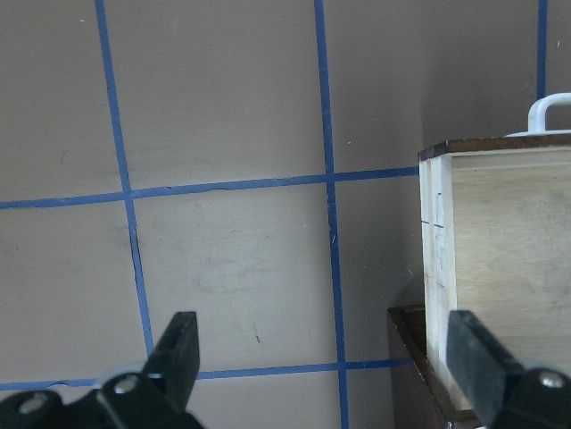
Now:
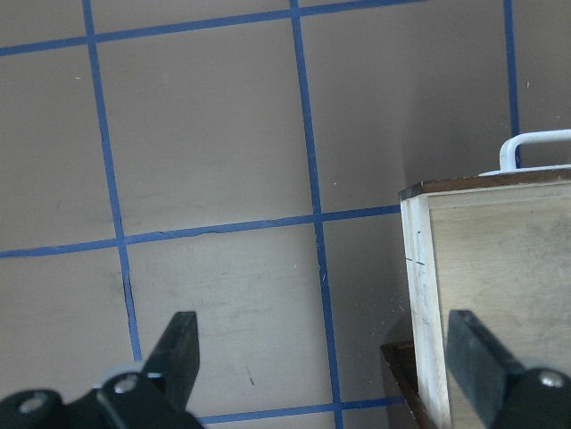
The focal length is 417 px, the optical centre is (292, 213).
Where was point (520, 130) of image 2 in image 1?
[546, 93]
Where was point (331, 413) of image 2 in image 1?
[335, 372]
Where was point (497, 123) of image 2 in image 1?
[522, 85]
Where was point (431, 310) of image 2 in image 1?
[447, 274]
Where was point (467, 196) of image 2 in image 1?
[490, 158]
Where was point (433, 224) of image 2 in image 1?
[453, 186]
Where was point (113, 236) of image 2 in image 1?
[120, 189]
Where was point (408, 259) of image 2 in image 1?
[424, 222]
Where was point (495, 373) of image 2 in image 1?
on the gripper
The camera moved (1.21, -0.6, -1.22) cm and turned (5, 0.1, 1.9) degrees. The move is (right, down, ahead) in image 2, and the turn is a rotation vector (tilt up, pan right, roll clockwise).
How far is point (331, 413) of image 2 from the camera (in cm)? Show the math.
Same point in image 1: (335, 372)
Lens distortion: small
With the camera's turn undone = (335, 372) rotated by (-5, -0.1, -1.9) degrees = (342, 414)
Parallax in x = 342 - 331 = 11 px
Pixels from centre = 342 - 292 = 50 px
Depth = (focal length * move right - pixels from centre * move ahead) / parallax = (417 * 1.21 - 50 * (-1.22)) / 11 = (504.57 - (-61)) / 11 = 565.57 / 11 = 51.4 cm
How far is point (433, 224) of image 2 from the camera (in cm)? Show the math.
Same point in image 1: (453, 186)
Lens distortion: small
With the camera's turn undone = (453, 186) rotated by (-5, -0.1, -1.9) degrees = (451, 217)
Parallax in x = 451 - 433 = 18 px
Pixels from centre = 451 - 292 = 159 px
Depth = (focal length * move right - pixels from centre * move ahead) / parallax = (417 * 1.21 - 159 * (-1.22)) / 18 = (504.57 - (-193.98)) / 18 = 698.55 / 18 = 38.8 cm
